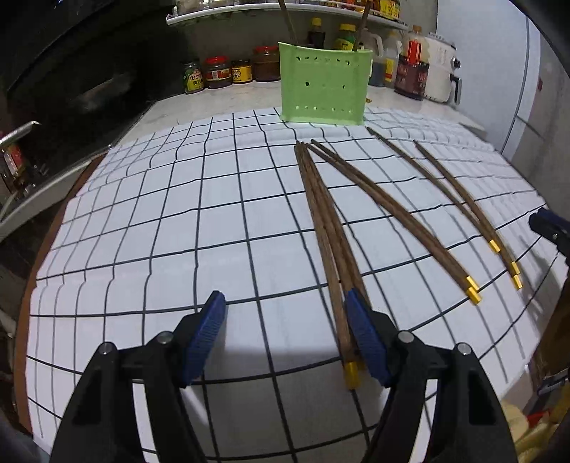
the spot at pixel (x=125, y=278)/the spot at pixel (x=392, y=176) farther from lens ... spot at pixel (x=392, y=176)
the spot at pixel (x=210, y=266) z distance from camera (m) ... 0.145
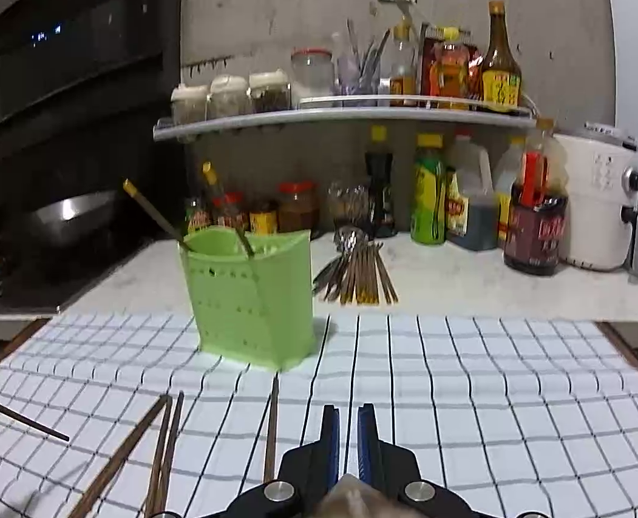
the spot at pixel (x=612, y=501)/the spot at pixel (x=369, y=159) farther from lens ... spot at pixel (x=369, y=159)
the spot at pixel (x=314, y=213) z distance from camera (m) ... 0.828
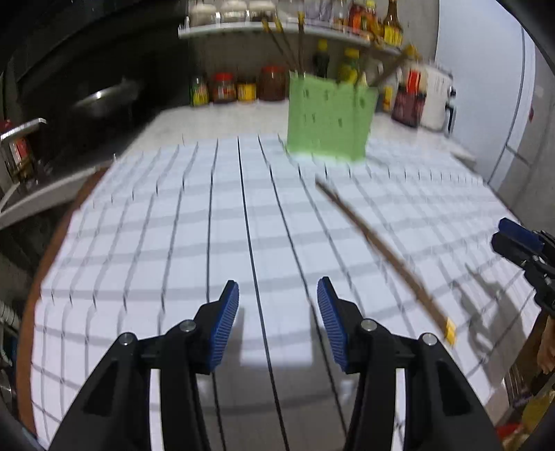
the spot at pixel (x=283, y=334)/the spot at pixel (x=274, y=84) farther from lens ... spot at pixel (x=274, y=84)
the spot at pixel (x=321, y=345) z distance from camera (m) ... 0.137
